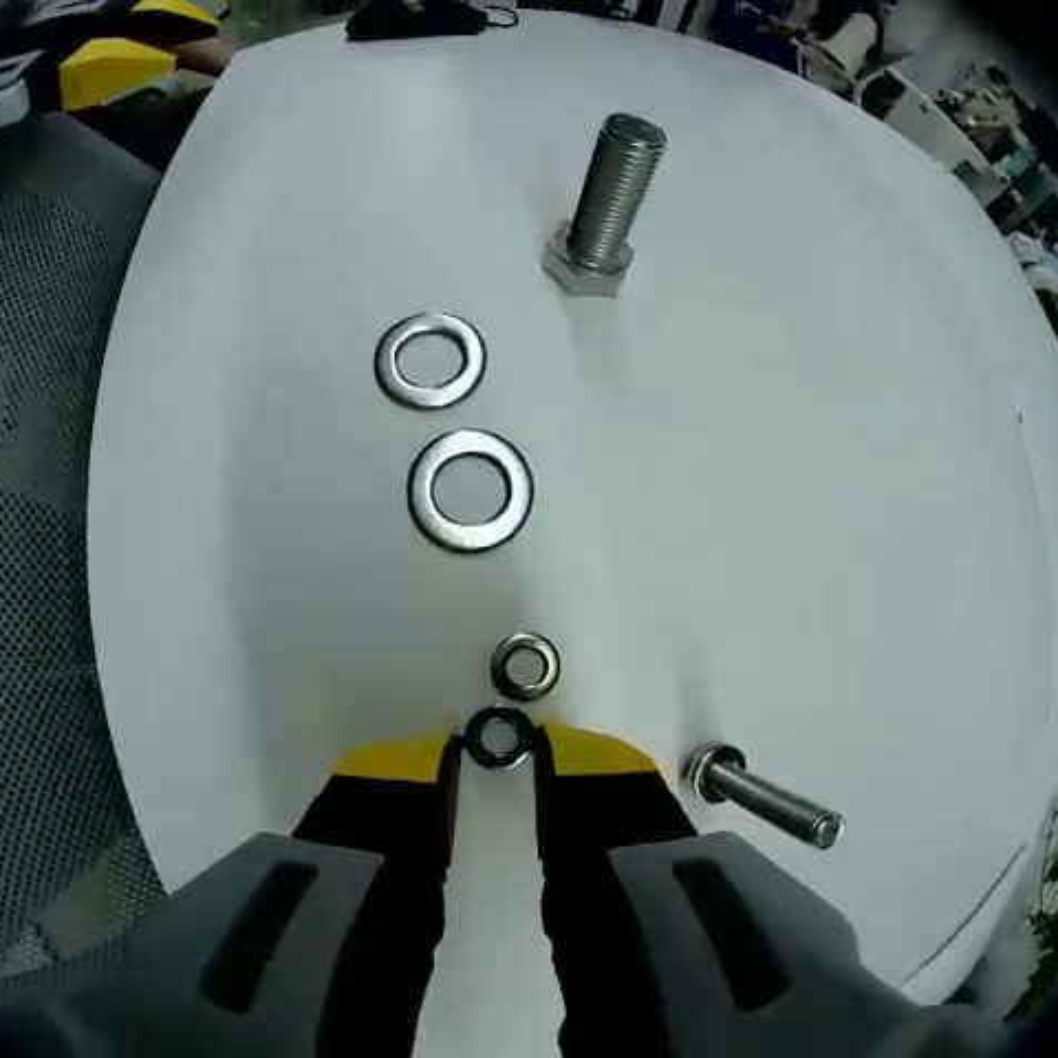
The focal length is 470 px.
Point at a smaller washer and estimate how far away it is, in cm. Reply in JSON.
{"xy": [525, 664], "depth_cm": 12.5}
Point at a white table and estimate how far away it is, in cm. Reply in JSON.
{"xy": [796, 441], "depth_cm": 14.0}
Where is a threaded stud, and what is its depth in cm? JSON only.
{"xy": [607, 199], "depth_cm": 11.0}
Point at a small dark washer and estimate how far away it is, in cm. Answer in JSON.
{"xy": [501, 739], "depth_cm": 12.1}
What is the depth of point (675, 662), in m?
0.125
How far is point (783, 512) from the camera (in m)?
0.135
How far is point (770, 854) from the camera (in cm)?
11.0
